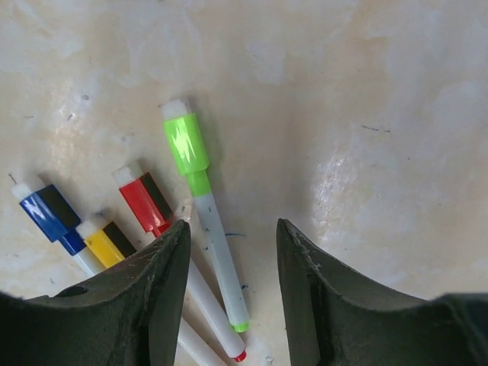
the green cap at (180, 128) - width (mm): 13
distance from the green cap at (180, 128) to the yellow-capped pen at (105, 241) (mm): 62
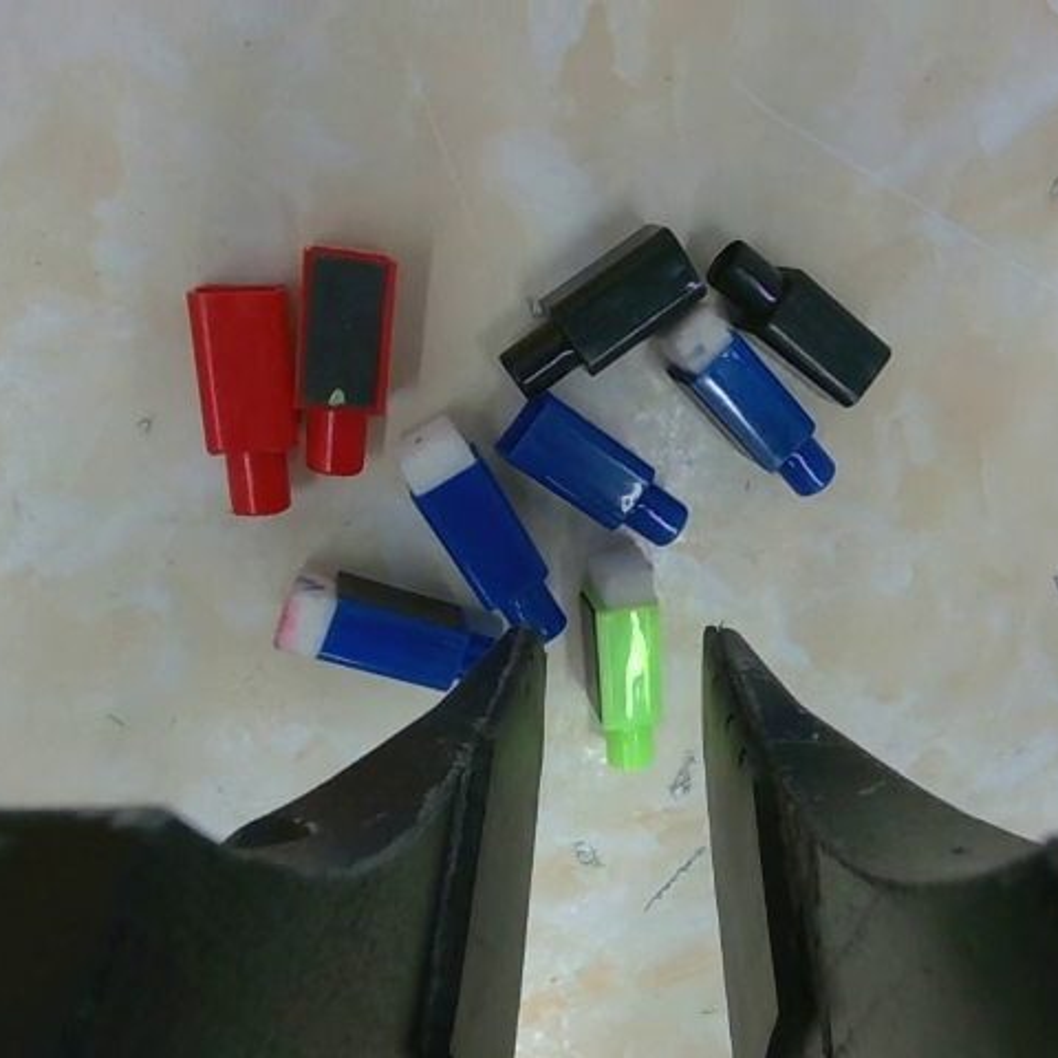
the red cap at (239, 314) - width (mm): 13
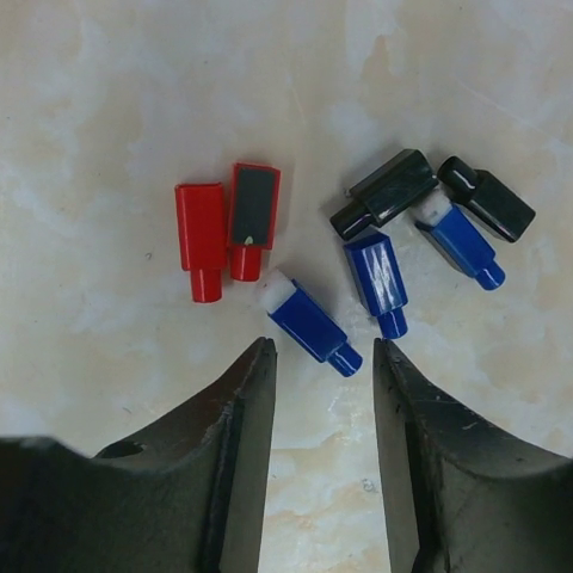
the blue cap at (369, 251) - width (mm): 14
